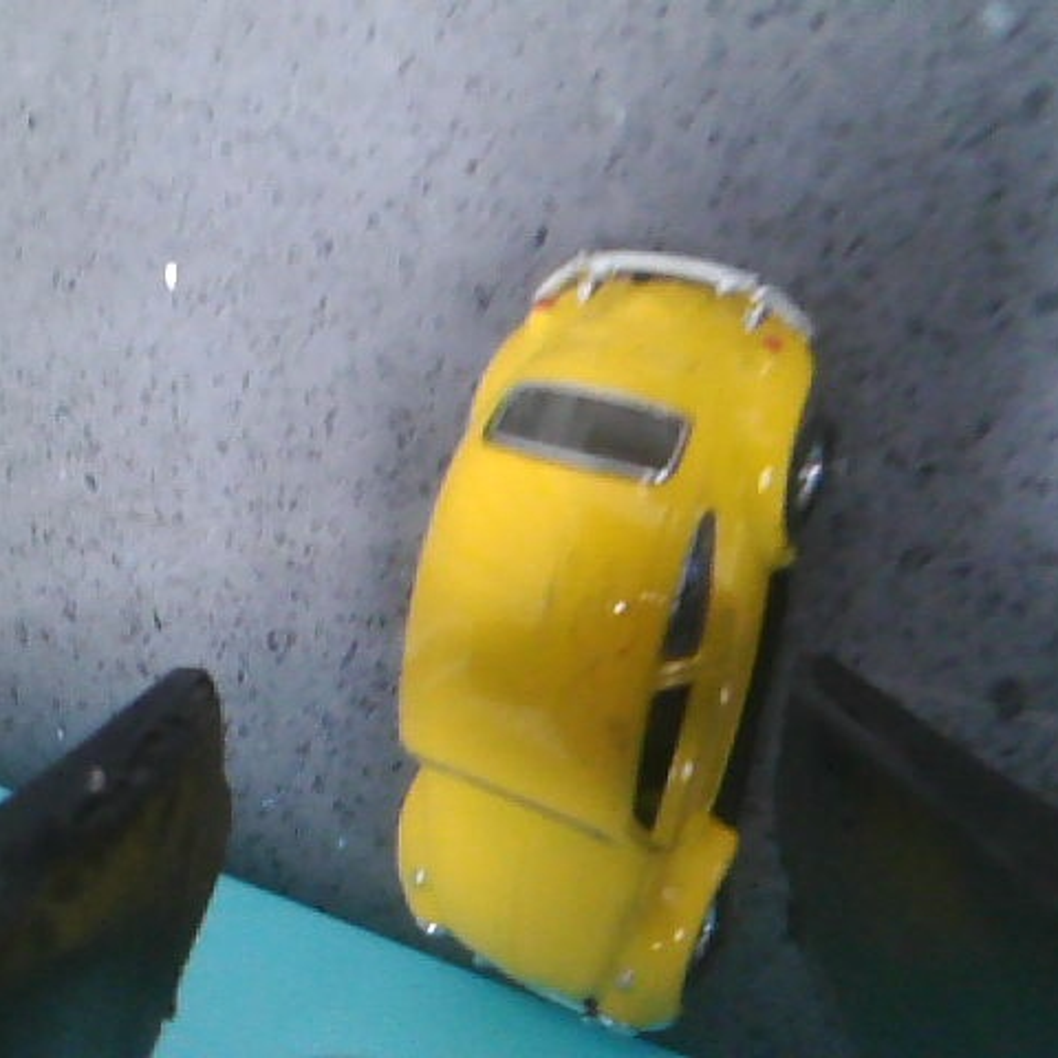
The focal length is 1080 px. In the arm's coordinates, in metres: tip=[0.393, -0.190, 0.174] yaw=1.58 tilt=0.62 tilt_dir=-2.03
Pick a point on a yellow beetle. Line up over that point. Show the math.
Yellow beetle: at (633, 472)
Spot straight below the gripper: (567, 746)
Error right in the picture ≈ 0.005 m
Error up in the picture ≈ 0.034 m
Picture right, in the arm's axes = (cos(yaw), sin(yaw)) = (cos(1.58), sin(1.58)) = (-0.009, 1.000)
Picture up, in the arm's axes = (-sin(yaw), cos(yaw)) = (-1.000, -0.009)
Move = error right × picture right + error up × picture up = 0.005 × (-0.009, 1.000) + 0.034 × (-1.000, -0.009) = (-0.034, 0.005) m
Target = tip + move = (0.393, -0.190) + (-0.034, 0.005) = (0.359, -0.185) m
Length of the move = √((-0.034)² + 0.005²) = 0.034 m
Lined up before moving (within 0.02 m)? 0.034 ≥ 0.02, so no
